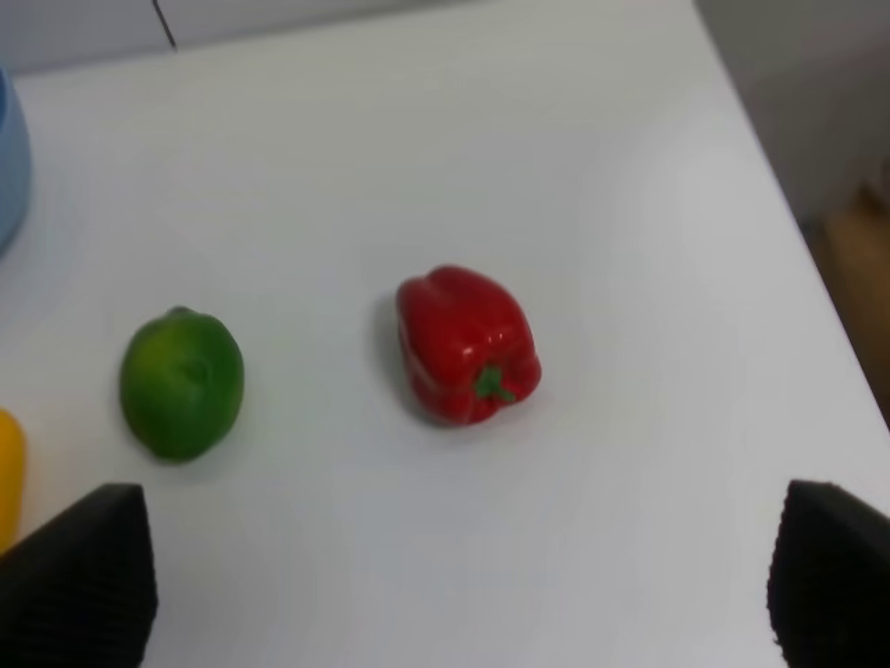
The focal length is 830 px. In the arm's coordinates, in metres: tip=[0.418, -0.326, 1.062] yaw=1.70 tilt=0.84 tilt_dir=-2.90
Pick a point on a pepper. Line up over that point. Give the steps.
Pepper: pixel (467, 345)
Where the gripper would land: below the image
Error right in the image ≈ -0.026 m
Error up in the image ≈ 0.160 m
Image right, in the arm's axes = (cos(yaw), sin(yaw)) = (cos(1.70), sin(1.70)) = (-0.129, 0.992)
Image up, in the arm's axes = (-sin(yaw), cos(yaw)) = (-0.992, -0.129)
Move = error right × image right + error up × image up = -0.026 × (-0.129, 0.992) + 0.160 × (-0.992, -0.129) = (-0.155, -0.046) m
Target = tip + move = (0.418, -0.326) + (-0.155, -0.046) = (0.263, -0.372) m
Length of the move = √((-0.155)² + (-0.046)²) = 0.162 m
Lined up before moving (within 0.02 m)? 0.162 ≥ 0.02, so no
